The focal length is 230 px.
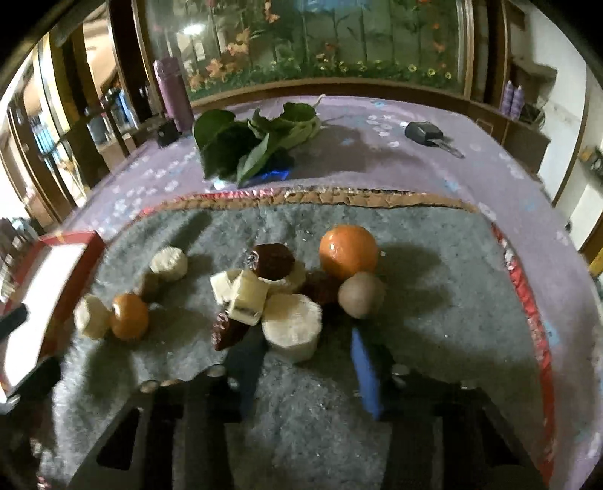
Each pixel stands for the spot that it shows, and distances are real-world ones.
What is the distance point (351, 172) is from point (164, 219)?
20.1 centimetres

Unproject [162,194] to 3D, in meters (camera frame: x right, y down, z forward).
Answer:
(-0.192, -0.100, 0.263)

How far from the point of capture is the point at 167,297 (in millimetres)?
152

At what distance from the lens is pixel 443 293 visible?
132 millimetres

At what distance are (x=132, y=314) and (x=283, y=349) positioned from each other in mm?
104

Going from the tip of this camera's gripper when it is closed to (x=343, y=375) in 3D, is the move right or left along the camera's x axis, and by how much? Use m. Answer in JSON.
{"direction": "right", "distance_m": 0.020}

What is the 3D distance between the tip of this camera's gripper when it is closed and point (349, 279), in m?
0.039

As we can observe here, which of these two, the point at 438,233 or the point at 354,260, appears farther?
the point at 438,233

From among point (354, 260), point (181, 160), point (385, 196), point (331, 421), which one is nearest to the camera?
point (331, 421)

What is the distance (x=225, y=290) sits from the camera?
0.127 metres

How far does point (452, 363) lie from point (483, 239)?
0.107 meters

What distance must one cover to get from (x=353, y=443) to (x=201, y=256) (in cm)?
16.6

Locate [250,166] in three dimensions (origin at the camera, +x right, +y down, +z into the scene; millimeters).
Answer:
(-50, -97, 203)

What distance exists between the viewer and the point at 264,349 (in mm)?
102

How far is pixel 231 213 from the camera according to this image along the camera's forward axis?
0.642 feet

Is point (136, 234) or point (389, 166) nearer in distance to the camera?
point (136, 234)

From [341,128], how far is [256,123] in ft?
0.633

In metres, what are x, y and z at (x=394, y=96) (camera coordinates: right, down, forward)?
(0.475, -0.898, 0.906)

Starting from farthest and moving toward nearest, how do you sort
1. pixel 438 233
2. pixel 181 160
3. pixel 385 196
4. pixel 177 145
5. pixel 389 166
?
1. pixel 177 145
2. pixel 181 160
3. pixel 389 166
4. pixel 385 196
5. pixel 438 233

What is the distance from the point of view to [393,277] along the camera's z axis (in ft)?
0.475

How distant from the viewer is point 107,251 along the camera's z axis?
7.48 inches

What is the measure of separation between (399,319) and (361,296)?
3.8cm

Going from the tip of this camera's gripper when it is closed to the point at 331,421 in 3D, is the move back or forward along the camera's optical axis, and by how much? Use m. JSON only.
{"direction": "back", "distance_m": 0.032}

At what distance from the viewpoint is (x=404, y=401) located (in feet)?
0.197

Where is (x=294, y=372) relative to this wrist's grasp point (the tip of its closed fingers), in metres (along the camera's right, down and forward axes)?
(-0.006, 0.019, -0.014)

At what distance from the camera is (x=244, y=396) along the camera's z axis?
0.072 m
